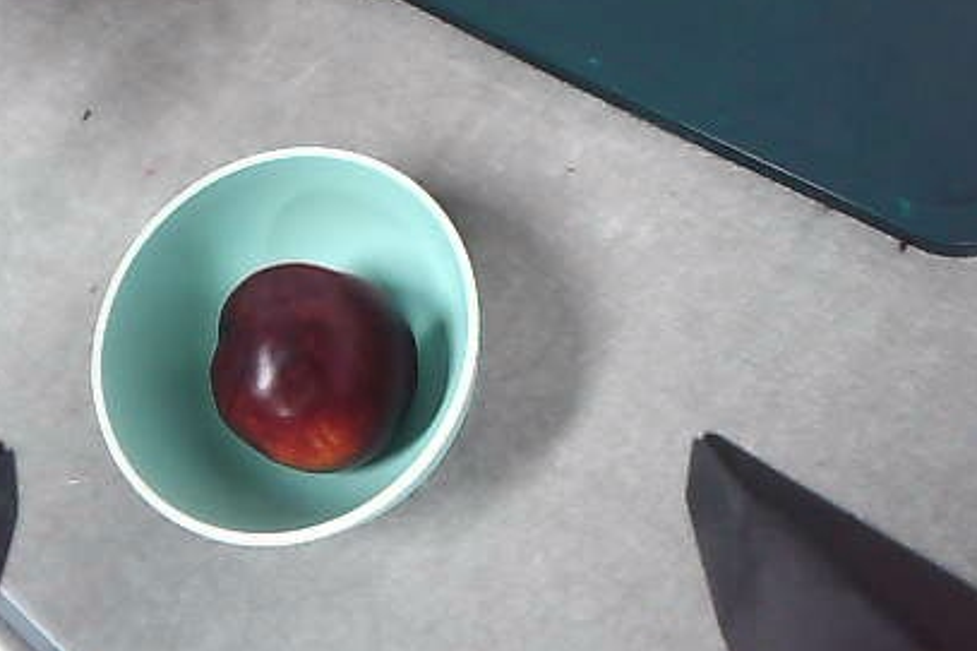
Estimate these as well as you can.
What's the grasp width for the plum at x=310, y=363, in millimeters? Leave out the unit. 61
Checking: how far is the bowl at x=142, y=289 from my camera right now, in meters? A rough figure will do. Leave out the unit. 0.36
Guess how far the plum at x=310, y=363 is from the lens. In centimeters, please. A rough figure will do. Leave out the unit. 31
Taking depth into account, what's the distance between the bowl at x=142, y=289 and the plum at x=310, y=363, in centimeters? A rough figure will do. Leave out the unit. 8
